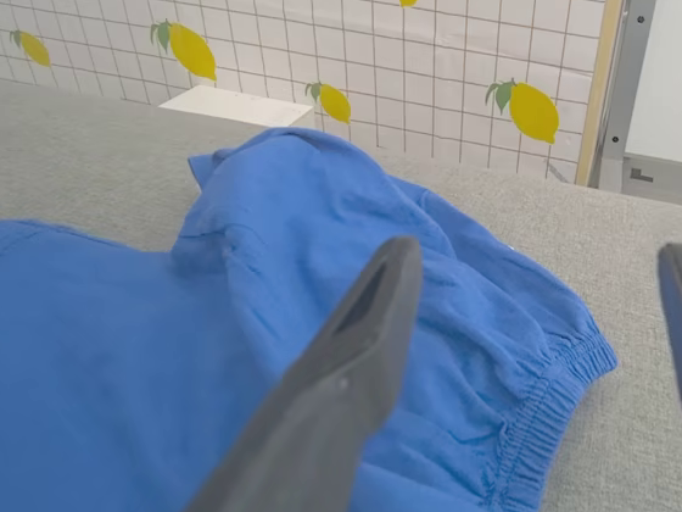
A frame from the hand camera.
[INFO] camera range to the shorts near (40,398): 27.6 centimetres
[INFO] farther item, point (303,77) vs point (603,109): point (303,77)
[INFO] point-to-point distance point (620,118)–the shorts near (40,398): 92.1 centimetres
[INFO] camera distance point (521,478) minus point (262,499): 13.0 centimetres
